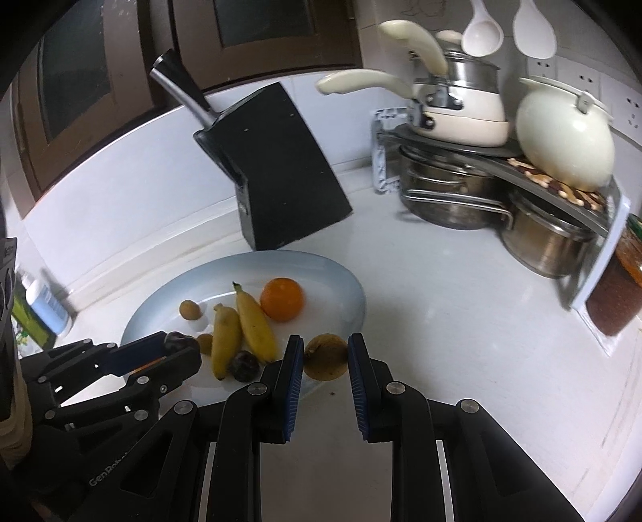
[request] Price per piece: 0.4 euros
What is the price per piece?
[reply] The price per piece is 0.4 euros.
[request] Check whether point (x=390, y=223) lies at a greater depth than the small brown round fruit seen at (x=325, y=356).
[reply] yes
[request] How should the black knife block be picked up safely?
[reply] Grip its sides and keep it upright
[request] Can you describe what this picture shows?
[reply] Black gripper jaws reach toward a plate of fruit on a white kitchen counter, with a black knife block behind it and a rack of pots and pans to the right.
